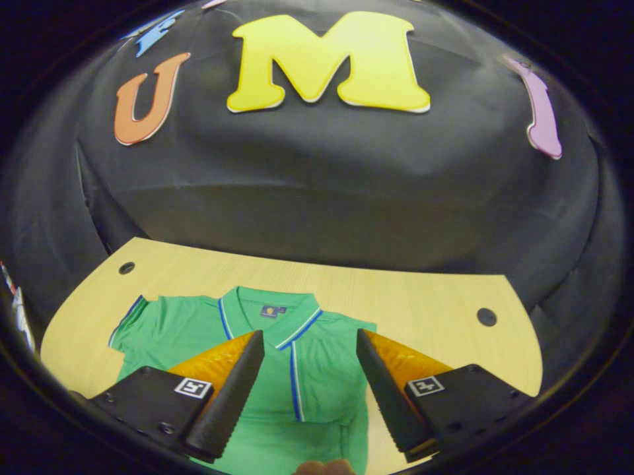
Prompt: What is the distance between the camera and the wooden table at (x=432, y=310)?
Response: Approximately 333 millimeters.

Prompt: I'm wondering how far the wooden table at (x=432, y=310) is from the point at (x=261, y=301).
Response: Approximately 318 millimeters.

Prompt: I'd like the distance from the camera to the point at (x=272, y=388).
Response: Approximately 204 millimeters.

